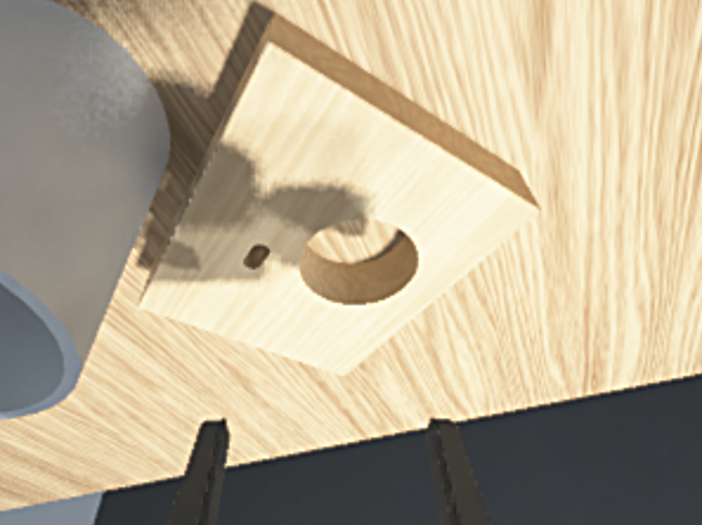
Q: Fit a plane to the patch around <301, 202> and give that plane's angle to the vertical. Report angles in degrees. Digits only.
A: 90
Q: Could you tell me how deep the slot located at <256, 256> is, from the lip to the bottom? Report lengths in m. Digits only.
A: 0.01
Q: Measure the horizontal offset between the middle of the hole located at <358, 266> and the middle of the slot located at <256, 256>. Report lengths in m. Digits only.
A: 0.03
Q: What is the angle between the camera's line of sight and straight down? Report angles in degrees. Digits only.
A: 44
